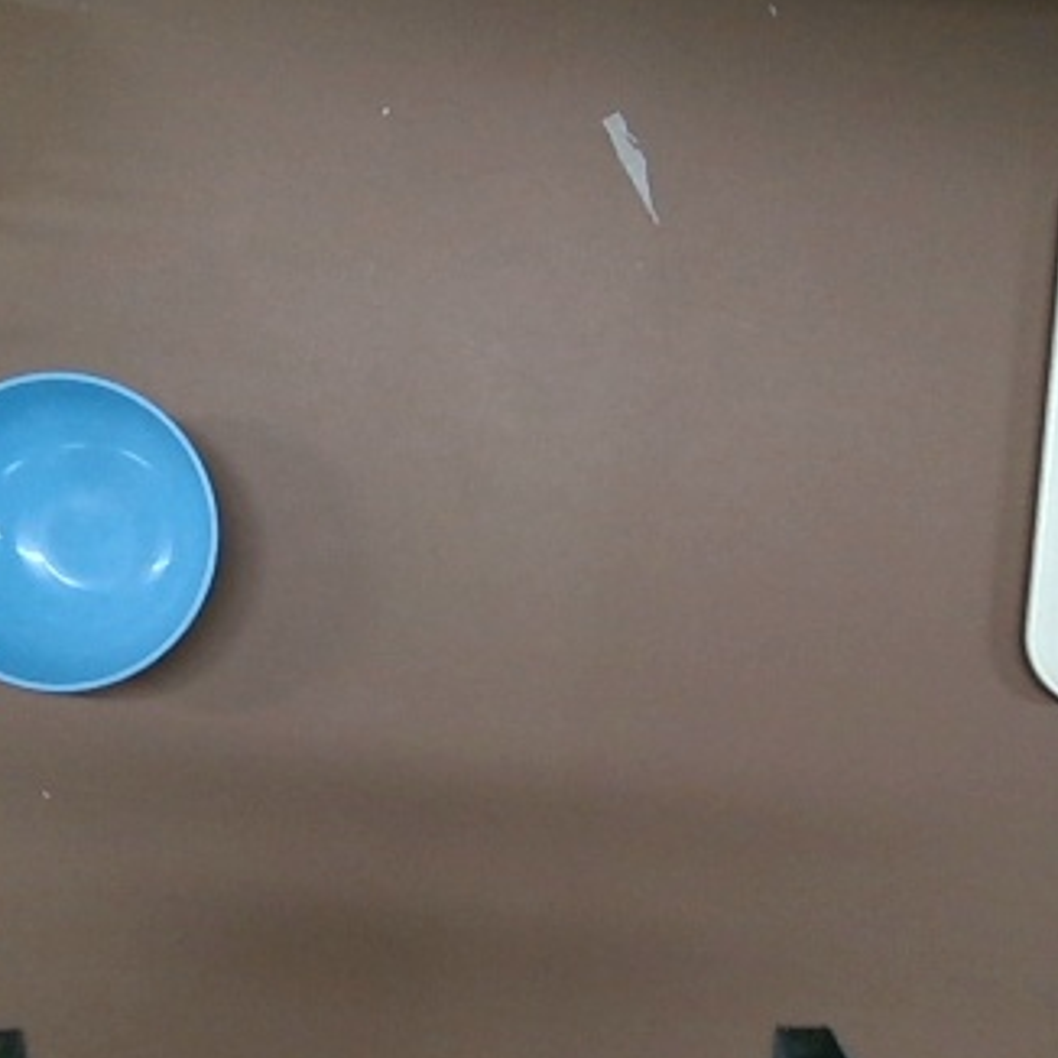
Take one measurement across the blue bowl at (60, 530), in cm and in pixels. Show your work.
Actual span ~ 13.6 cm
Edges: (58, 374), (58, 689)
Span in pixels = 689 - 374 = 315 px
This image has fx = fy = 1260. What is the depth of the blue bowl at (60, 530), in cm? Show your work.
Distance from the camera = focal length * actual span / span in pixels = 1260 * 13.6 / 315 = 54.4 cm
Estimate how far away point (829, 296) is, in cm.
58.1
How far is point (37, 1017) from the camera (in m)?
0.59
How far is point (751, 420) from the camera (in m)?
0.58
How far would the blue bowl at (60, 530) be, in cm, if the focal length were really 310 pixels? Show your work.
Distance from the camera = focal length * actual span / span in pixels = 310 * 13.6 / 315 = 13.4 cm
